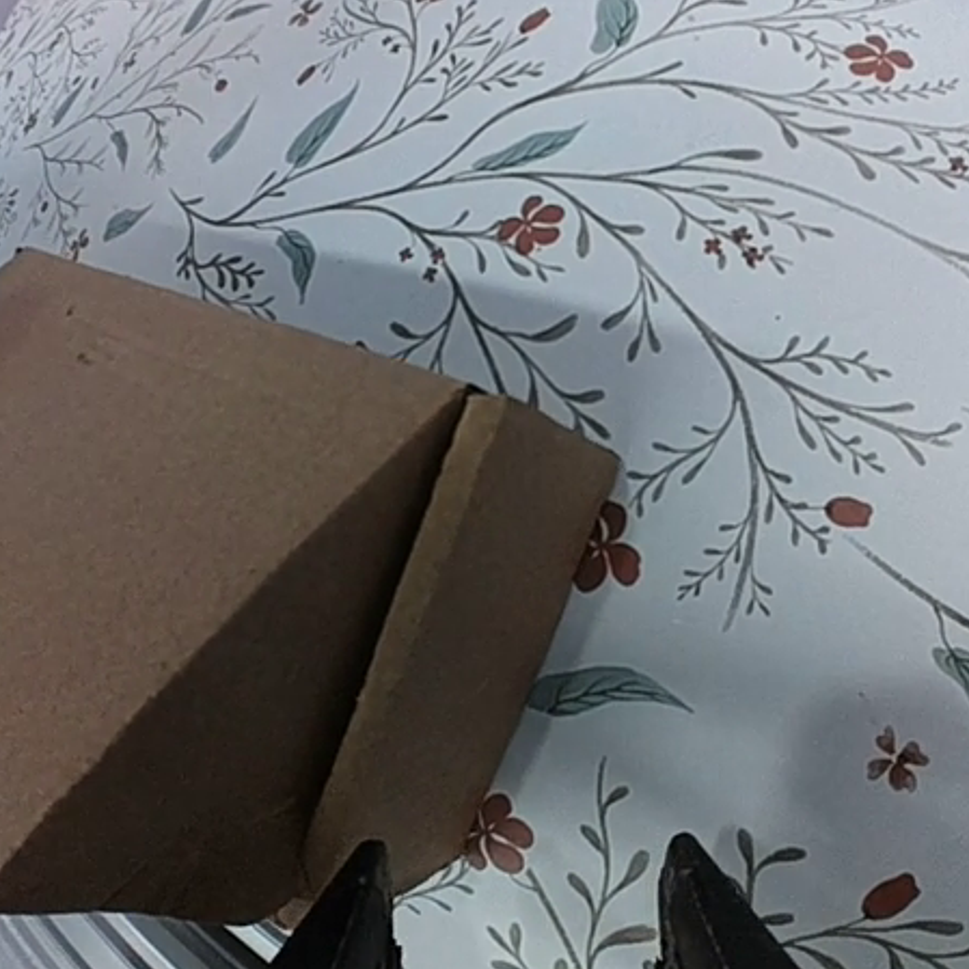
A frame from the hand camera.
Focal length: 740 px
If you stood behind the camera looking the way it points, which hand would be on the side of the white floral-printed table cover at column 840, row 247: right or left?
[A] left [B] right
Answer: B
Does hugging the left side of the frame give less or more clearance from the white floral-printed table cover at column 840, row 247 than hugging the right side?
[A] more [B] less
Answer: A
